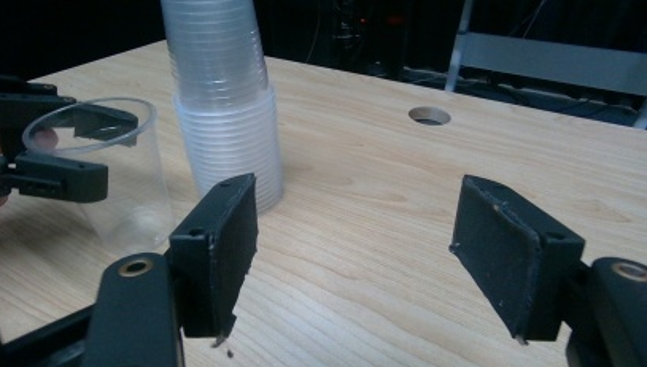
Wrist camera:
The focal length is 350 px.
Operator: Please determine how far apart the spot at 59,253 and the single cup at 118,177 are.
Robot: About 9.3 cm
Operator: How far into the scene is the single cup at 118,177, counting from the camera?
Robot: About 20.5 cm
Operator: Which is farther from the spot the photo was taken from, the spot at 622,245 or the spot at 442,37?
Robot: The spot at 442,37
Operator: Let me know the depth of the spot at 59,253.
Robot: About 24.4 cm
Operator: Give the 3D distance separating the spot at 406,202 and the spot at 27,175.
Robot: About 25.1 cm
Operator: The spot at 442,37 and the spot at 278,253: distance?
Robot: About 211.7 cm
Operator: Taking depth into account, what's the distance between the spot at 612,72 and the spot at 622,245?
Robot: About 150.5 cm
